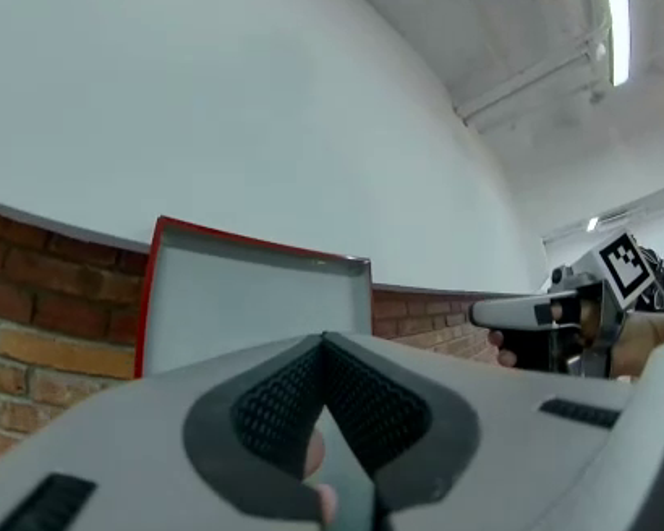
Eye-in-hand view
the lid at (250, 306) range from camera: 33 centimeters.
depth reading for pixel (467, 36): 120 centimeters.
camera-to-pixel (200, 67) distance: 30 centimeters.
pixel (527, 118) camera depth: 197 centimeters.
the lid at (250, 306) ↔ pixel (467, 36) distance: 225 centimeters.
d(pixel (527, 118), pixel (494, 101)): 109 centimeters.
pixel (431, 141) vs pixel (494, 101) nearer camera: Pixel (431, 141).
